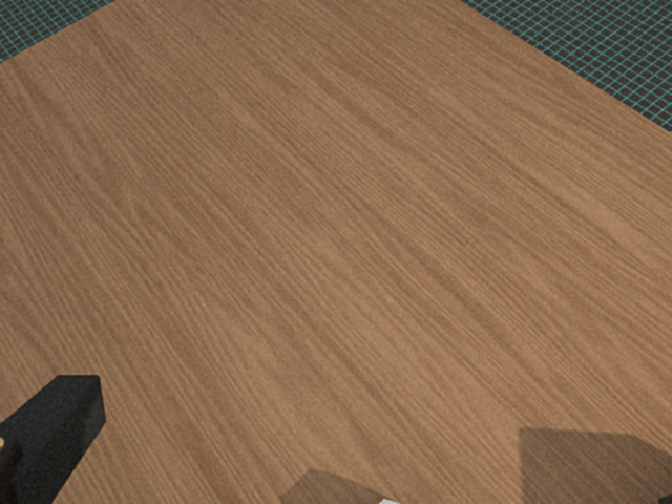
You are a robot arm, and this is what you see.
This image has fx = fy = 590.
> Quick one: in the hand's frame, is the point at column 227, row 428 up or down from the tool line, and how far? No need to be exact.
To line the gripper up with the point at column 227, row 428 in its own frame, it must move 15 cm down.
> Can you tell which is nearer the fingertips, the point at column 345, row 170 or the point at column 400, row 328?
Checking the point at column 345, row 170 against the point at column 400, row 328, the one nearer my gripper is the point at column 400, row 328.
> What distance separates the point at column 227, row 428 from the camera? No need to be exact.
Along the camera's viewing axis, the point at column 227, row 428 is 35 cm out.
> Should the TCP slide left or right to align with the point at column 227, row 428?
The point at column 227, row 428 is positioned to the gripper's left.
